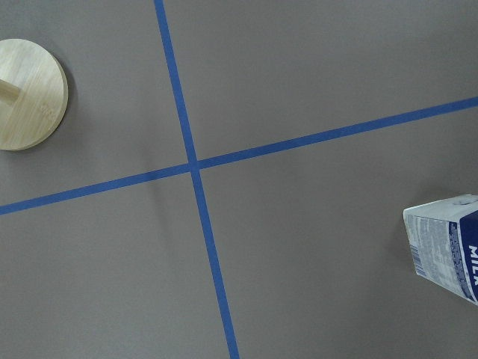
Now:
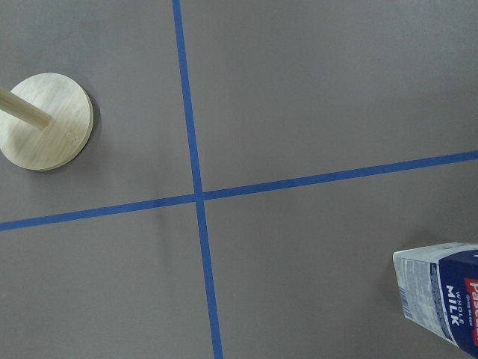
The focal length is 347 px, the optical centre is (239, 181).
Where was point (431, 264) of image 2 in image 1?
[450, 223]
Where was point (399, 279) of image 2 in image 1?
[411, 237]
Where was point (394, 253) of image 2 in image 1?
[405, 210]
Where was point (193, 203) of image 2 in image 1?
[188, 173]
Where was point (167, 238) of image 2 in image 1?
[164, 213]
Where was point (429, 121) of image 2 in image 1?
[438, 64]
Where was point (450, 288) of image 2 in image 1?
[473, 248]
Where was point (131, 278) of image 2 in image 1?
[130, 257]
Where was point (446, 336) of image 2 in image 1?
[466, 296]
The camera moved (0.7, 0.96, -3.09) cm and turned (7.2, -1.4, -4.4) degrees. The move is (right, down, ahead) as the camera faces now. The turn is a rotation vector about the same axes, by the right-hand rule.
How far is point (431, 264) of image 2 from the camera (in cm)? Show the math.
Same point in image 1: (450, 223)
Lens distortion: small
Without the rotation = (450, 223) rotated by (-7.2, 1.4, 4.4) degrees = (462, 286)
Parallax in x = 462 - 431 = 31 px
Pixels from centre = 462 - 239 = 223 px
Depth = (focal length * move right - pixels from centre * move ahead) / parallax = (347 * 0.7 - 223 * (-3.09)) / 31 = (242.9 - (-689.07)) / 31 = 931.97 / 31 = 30.1 cm
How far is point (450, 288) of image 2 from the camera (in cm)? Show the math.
Same point in image 1: (473, 248)
Lens distortion: small
Without the rotation = (473, 248) rotated by (-7.2, 1.4, 4.4) degrees = (487, 316)
Parallax in x = 487 - 450 = 37 px
Pixels from centre = 487 - 239 = 248 px
Depth = (focal length * move right - pixels from centre * move ahead) / parallax = (347 * 0.7 - 248 * (-3.09)) / 37 = (242.9 - (-766.32)) / 37 = 1009.22 / 37 = 27.3 cm
